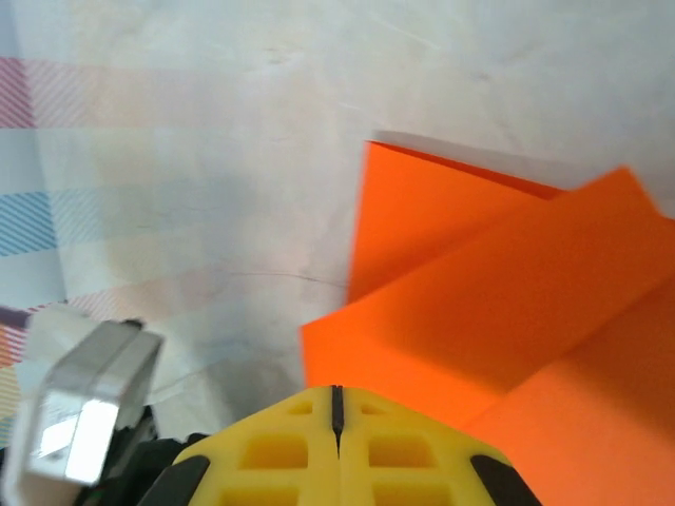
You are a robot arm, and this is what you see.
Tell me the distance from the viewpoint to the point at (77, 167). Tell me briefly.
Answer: 39.6 cm, roughly.
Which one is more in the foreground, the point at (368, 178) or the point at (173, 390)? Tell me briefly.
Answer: The point at (368, 178).
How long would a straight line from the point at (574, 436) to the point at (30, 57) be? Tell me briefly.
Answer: Somewhere around 58.9 cm.
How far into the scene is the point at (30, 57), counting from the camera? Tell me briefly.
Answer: Estimated at 45.2 cm.
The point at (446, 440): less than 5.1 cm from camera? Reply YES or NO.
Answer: NO
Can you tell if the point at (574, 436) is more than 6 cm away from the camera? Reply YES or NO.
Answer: YES
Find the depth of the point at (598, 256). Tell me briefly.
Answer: Depth: 7.3 cm.
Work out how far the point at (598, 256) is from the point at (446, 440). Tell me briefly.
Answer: It's about 4.2 cm.
